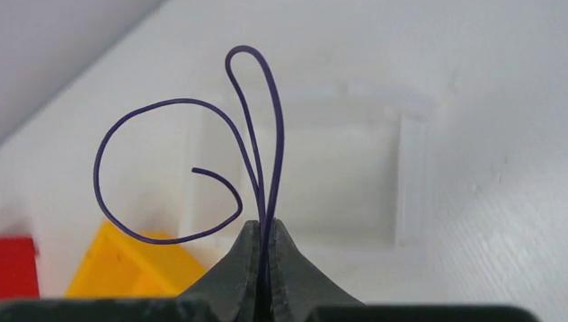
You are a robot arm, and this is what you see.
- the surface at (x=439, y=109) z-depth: 32 cm
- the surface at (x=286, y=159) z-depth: 36 cm
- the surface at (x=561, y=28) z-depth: 30 cm
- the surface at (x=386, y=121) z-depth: 34 cm
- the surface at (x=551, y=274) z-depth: 28 cm
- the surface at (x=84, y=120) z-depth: 47 cm
